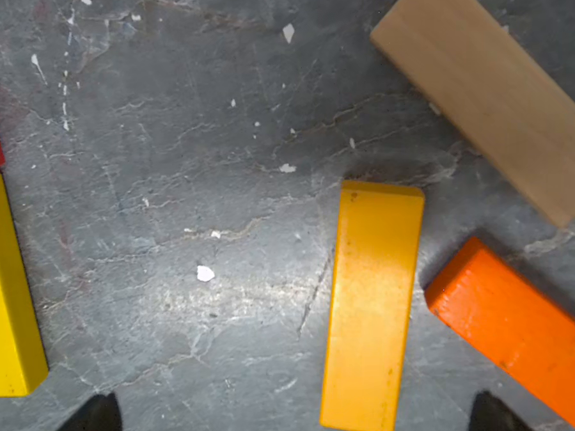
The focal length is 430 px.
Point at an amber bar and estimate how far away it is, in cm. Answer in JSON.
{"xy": [373, 309], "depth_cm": 15.8}
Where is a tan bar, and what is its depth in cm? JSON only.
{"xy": [501, 95], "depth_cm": 14.1}
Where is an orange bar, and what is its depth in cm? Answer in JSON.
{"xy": [554, 351], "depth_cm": 15.5}
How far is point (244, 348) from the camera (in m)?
0.186
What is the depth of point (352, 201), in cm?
15.3
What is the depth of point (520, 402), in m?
0.175
